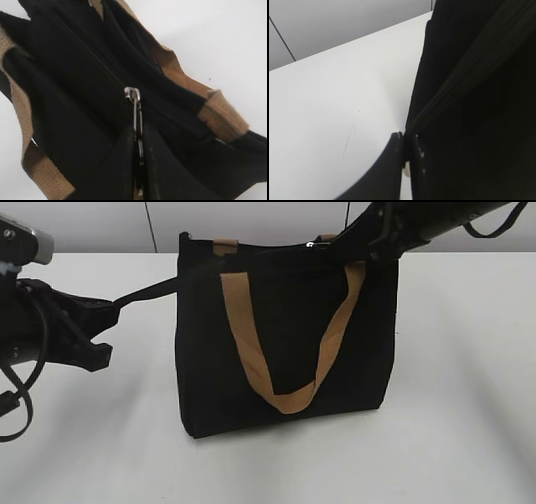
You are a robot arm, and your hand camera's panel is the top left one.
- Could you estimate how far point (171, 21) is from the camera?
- Approximately 15.4 in.
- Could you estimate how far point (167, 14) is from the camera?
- Approximately 15.6 in.
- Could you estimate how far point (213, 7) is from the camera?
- Approximately 15.3 in.
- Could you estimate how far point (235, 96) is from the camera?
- Approximately 13.2 in.
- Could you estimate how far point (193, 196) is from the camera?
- Approximately 2.6 in.
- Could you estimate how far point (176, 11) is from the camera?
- Approximately 15.6 in.
